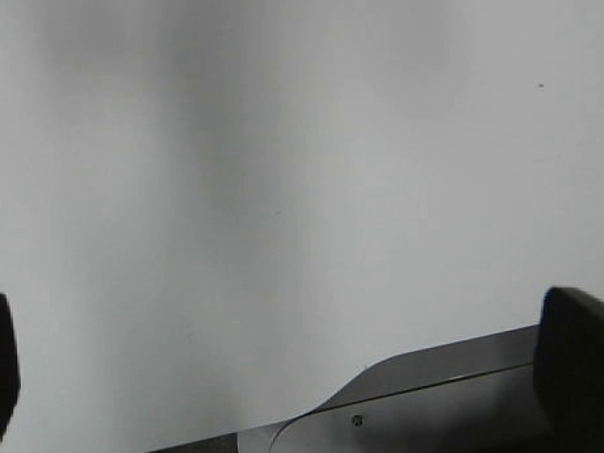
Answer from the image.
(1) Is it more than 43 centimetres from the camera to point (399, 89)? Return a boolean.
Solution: false
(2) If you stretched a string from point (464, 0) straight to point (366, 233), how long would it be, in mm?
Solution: Looks like 105 millimetres.
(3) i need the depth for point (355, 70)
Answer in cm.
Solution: Roughly 25.7 centimetres from the viewpoint.
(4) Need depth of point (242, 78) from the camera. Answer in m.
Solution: Maybe 0.250 metres.
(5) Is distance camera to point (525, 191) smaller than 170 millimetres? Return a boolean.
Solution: false
